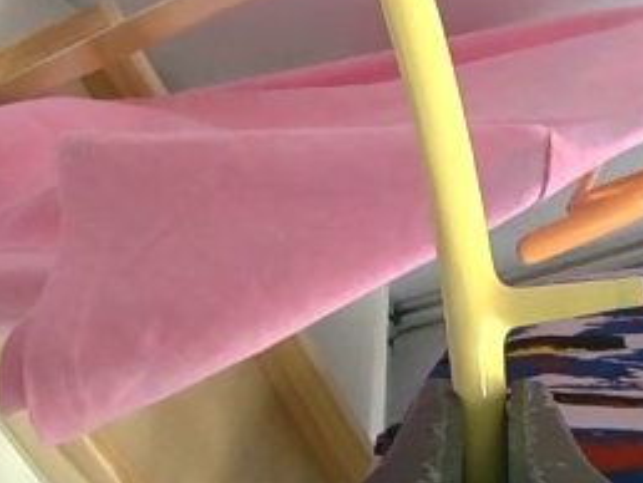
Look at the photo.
- range to the spot at pixel x=255, y=431: 77 centimetres
- farthest of the spot at pixel x=429, y=108 and the spot at pixel x=6, y=422: The spot at pixel x=6, y=422
- the spot at pixel x=634, y=399 depth from viewpoint: 55 centimetres
- the spot at pixel x=312, y=277 / the spot at pixel x=255, y=431 distance: 46 centimetres
